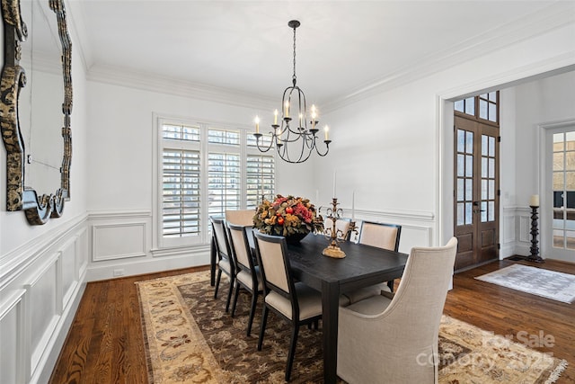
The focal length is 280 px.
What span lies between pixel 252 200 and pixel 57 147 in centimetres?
302

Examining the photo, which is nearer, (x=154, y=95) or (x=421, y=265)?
(x=421, y=265)

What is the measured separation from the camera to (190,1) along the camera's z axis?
2359 mm

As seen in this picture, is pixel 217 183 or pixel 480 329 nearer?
pixel 480 329

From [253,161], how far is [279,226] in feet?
8.56

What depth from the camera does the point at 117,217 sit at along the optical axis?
375cm

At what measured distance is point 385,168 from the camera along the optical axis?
4012 millimetres

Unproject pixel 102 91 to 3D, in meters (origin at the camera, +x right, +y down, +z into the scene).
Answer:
(-2.45, -1.34, 3.69)

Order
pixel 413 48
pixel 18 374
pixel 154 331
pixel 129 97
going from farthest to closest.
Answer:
1. pixel 129 97
2. pixel 413 48
3. pixel 154 331
4. pixel 18 374

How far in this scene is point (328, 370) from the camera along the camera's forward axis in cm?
155

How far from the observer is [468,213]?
4.14 metres

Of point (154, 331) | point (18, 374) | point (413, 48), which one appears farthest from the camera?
point (413, 48)

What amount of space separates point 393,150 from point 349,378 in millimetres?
3007

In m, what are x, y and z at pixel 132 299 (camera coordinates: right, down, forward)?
(-1.70, 1.18, 3.04)

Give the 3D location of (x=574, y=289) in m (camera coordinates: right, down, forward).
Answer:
(3.45, 1.17, 3.33)

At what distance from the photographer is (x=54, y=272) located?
1.97 metres

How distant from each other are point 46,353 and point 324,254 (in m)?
1.91

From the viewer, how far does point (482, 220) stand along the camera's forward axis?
4.39m

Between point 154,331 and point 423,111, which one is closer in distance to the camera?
point 154,331

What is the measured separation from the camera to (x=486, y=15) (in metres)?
2.53

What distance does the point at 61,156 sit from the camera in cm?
218

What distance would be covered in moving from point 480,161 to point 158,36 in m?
4.73

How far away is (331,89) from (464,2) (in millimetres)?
2268
